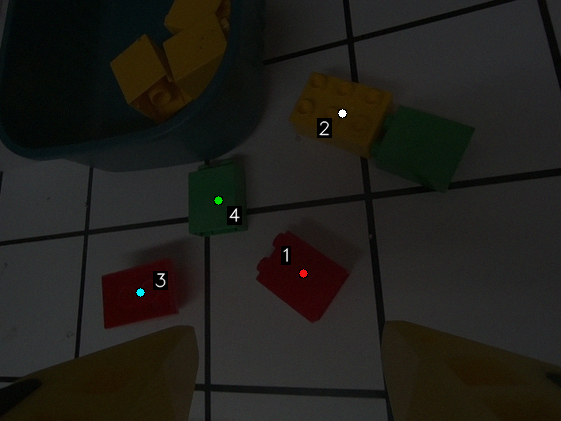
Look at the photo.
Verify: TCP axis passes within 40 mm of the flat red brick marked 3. no
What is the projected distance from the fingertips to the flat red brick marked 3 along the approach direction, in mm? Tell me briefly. About 90 mm along the axis.
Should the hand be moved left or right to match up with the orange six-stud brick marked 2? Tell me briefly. Easy: right.
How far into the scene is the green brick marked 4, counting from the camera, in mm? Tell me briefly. I'd estimate 202 mm.
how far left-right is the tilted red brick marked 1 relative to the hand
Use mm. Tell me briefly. Just about 9 mm right.
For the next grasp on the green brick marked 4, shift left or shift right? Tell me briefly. Left, no doubt.
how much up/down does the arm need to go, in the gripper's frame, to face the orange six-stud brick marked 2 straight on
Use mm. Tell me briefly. 39 mm up in the wrist view.
